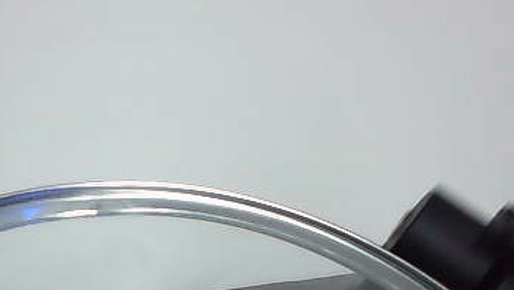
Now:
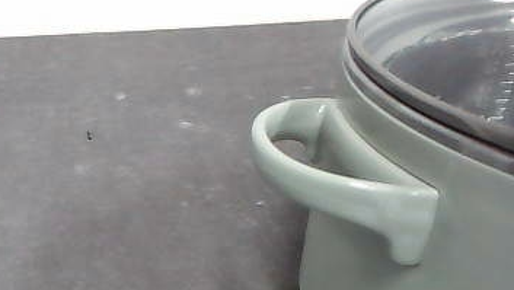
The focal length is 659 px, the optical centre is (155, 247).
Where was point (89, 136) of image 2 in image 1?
out of view
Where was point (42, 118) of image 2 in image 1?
out of view
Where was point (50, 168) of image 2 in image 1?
out of view
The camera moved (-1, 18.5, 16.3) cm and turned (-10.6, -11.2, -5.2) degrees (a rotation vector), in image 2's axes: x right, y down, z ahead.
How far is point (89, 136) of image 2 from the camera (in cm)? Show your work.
Match in image 1: out of view, so can't triangulate
Depth ≈ 50.9 cm
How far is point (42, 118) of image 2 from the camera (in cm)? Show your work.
Match in image 1: out of view, so can't triangulate
Depth ≈ 53.9 cm
